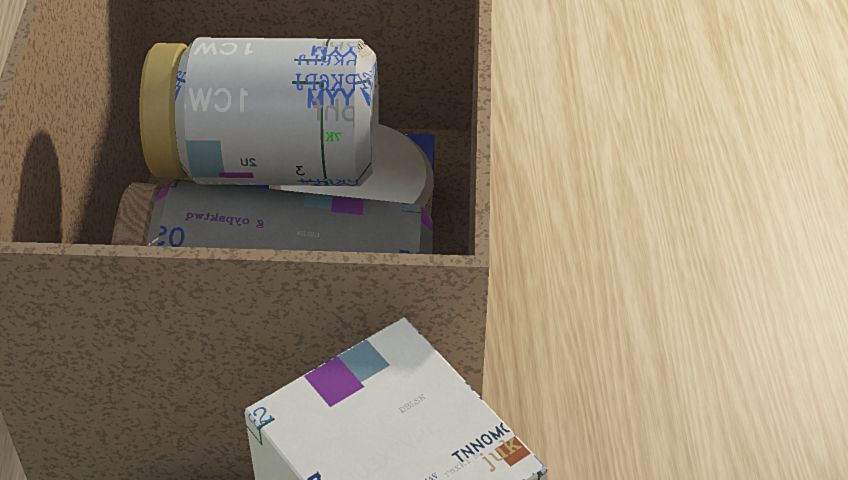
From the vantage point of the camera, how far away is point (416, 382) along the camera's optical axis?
0.502 metres

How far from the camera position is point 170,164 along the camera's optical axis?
2.018 ft

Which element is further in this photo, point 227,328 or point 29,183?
point 29,183

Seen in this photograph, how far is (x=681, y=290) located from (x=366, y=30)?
23.1 centimetres

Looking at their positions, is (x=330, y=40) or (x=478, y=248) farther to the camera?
(x=330, y=40)

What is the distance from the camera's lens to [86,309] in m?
0.545

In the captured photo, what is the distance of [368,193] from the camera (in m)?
0.729

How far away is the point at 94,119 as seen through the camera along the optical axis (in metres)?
0.716

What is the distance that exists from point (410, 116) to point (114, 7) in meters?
0.199

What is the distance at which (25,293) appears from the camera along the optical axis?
539mm

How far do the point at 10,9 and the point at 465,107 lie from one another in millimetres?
324

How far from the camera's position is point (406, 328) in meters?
0.518

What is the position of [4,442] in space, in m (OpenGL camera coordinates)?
(-0.213, -0.103, -0.728)

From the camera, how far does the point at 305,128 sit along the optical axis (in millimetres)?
599

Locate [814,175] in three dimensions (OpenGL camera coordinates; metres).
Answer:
(0.233, 0.038, -0.855)

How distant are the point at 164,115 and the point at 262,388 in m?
0.123

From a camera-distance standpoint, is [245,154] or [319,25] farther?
[319,25]
